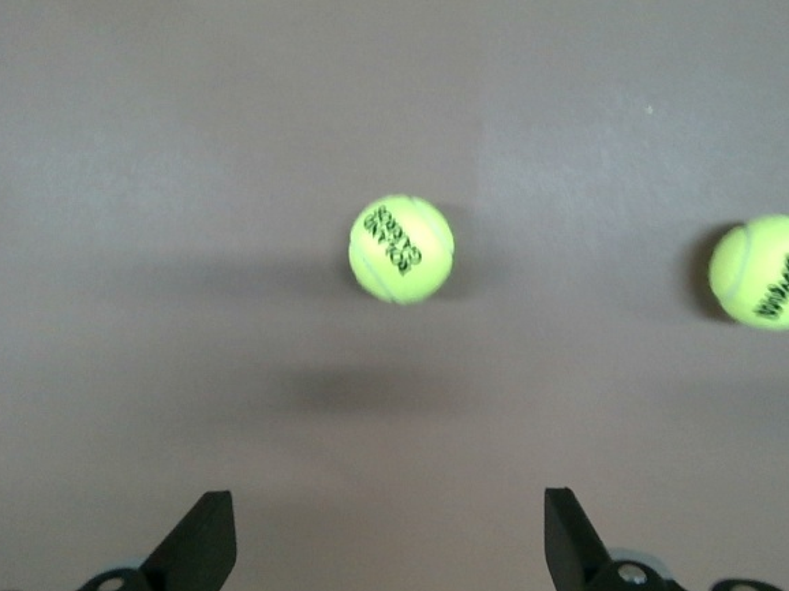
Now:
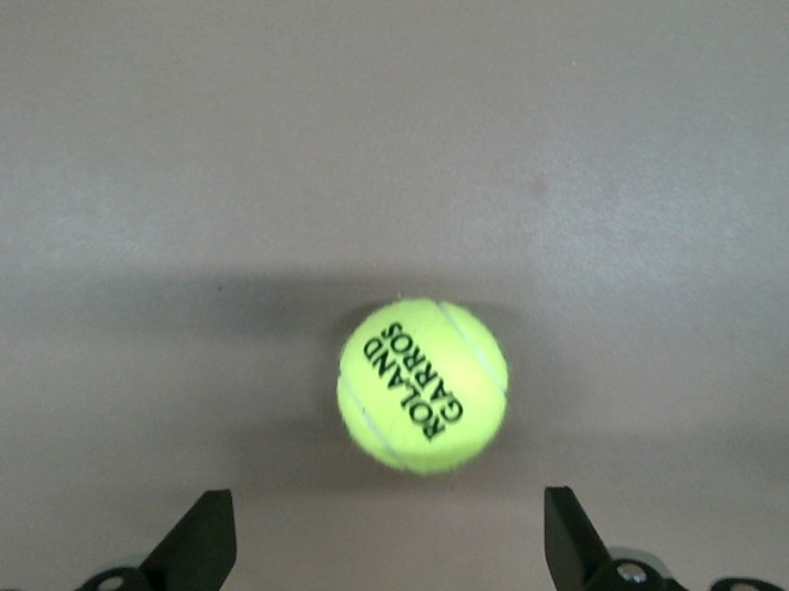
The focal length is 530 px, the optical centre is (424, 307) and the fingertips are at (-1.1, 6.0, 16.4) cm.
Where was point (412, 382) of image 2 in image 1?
[391, 239]
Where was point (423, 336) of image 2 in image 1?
[398, 213]
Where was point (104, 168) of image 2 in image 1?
[188, 124]
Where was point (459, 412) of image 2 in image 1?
[419, 257]
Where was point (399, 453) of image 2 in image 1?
[386, 286]
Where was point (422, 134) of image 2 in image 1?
[401, 90]
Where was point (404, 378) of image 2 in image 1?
[387, 237]
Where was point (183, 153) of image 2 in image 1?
[244, 109]
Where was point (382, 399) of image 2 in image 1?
[375, 251]
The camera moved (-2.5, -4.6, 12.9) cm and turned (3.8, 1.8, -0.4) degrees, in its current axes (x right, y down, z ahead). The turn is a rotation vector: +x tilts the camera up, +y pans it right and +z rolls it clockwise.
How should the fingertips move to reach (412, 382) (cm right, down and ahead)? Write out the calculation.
In image 1: (391, 239)
Lens distortion: small
Without the rotation = (391, 239) rotated by (-3.8, -1.8, 0.4) degrees = (375, 274)
Parallax in y = 274 - 382 = -108 px
Pixels from centre = 274 - 307 = -33 px
Depth = (focal length × move down - pixels from centre × move ahead) / parallax = (530 × (-4.6) - (-33) × 12.9) / (-108) = (-2438 - (-425.7)) / (-108) = -2012.3 / (-108) = 18.6 cm
Right of the camera = (x - centre x) × depth / focal length = (412 - 424) × 18.6 / 530 = -0.4 cm
Down from the camera = (y - centre y) × depth / focal length = (382 - 307) × 18.6 / 530 = 2.6 cm
From the fingertips = (right, down, depth) - fingertips = (-0.4, 2.6, 18.6) - (-1.1, 6.0, 16.4) = (0.7, -3.4, 2.2) cm
Is that point where the fingertips would close? no
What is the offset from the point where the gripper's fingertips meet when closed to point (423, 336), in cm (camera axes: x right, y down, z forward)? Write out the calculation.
In image 1: (398, 213)
Lens distortion: small
Without the rotation = (398, 213) rotated by (-3.8, -1.8, 0.4) degrees = (382, 249)
Parallax in y = 249 - 336 = -87 px
Pixels from centre = 249 - 307 = -58 px
Depth = (focal length × move down - pixels from centre × move ahead) / parallax = (530 × (-4.6) - (-58) × 12.9) / (-87) = (-2438 - (-748.2)) / (-87) = -1689.8 / (-87) = 19.4 cm
Right of the camera = (x - centre x) × depth / focal length = (423 - 424) × 19.4 / 530 = 0.0 cm
Down from the camera = (y - centre y) × depth / focal length = (336 - 307) × 19.4 / 530 = 1.1 cm
From the fingertips = (right, down, depth) - fingertips = (0.0, 1.1, 19.4) - (-1.1, 6.0, 16.4) = (1.1, -4.9, 3.0) cm
Is that point where the fingertips would close? no
